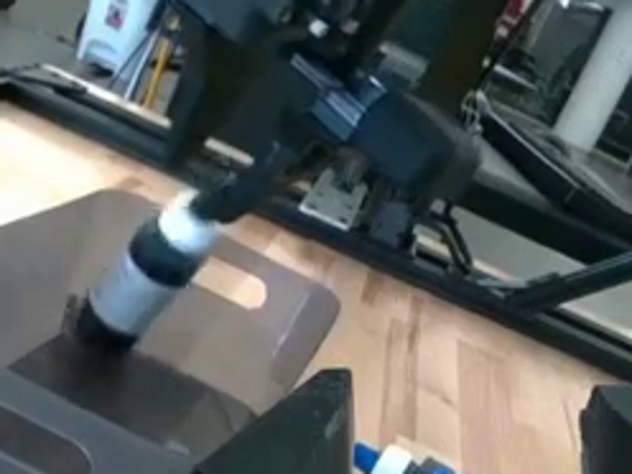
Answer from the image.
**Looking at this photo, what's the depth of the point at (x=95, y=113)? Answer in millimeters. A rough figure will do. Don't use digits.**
Eight hundred twenty-seven millimetres.

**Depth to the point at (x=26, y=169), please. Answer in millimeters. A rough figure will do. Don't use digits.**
Six hundred seventy-eight millimetres.

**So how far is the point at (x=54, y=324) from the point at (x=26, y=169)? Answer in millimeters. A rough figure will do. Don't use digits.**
Two hundred sixty-five millimetres.

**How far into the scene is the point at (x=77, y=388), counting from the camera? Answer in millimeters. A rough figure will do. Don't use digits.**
Four hundred thirty-three millimetres.

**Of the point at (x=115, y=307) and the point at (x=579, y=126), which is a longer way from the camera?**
The point at (x=579, y=126).

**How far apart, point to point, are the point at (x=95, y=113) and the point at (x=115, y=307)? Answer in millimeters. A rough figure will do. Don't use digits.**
Four hundred thirty-two millimetres.

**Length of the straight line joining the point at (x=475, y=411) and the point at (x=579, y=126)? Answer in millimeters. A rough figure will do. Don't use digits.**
Three thousand four hundred ninety-six millimetres.

